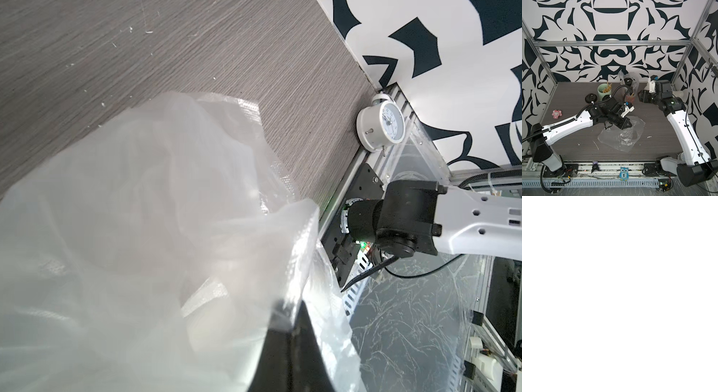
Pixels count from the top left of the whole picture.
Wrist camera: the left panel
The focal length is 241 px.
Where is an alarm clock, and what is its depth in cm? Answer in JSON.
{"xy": [381, 125], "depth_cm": 41.3}
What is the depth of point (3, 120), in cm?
20.2
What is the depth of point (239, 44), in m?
0.34
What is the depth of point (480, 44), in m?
0.42
